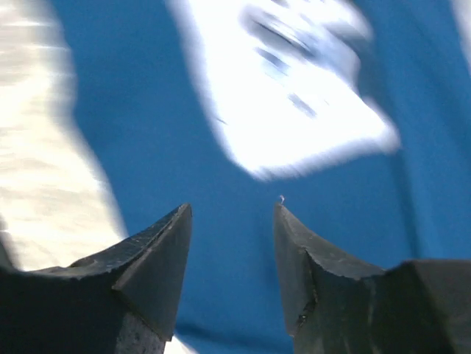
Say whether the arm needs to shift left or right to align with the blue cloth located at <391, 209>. Right
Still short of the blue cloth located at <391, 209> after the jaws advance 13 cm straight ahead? Nope
